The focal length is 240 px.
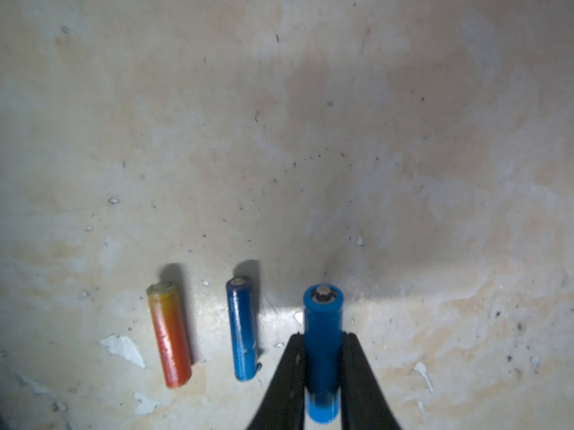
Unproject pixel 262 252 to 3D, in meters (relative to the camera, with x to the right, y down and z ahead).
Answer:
(-0.010, 0.015, 0.106)

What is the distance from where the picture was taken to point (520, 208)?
10.2 cm

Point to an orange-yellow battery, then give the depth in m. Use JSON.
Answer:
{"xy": [169, 333], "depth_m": 0.103}

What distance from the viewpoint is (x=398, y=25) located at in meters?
0.088

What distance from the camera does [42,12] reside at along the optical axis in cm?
8.8

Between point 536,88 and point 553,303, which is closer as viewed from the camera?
point 536,88

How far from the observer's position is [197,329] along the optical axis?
0.371 feet

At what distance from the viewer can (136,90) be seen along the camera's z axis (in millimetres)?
93

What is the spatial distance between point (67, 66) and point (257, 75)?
0.065 m

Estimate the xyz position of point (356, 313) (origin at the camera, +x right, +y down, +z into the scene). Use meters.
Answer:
(0.034, 0.043, 0.112)

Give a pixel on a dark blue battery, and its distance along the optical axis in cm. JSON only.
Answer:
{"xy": [242, 327], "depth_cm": 10.2}

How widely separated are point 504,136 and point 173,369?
6.67 inches

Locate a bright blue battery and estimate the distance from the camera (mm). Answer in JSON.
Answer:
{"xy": [323, 312], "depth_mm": 75}

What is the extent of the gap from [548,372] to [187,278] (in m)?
0.198

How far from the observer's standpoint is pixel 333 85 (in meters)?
0.092

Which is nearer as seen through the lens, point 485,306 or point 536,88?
point 536,88

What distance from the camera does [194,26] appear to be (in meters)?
0.089

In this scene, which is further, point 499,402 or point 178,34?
point 499,402

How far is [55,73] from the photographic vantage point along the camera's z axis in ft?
0.302

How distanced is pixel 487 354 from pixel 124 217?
184 millimetres
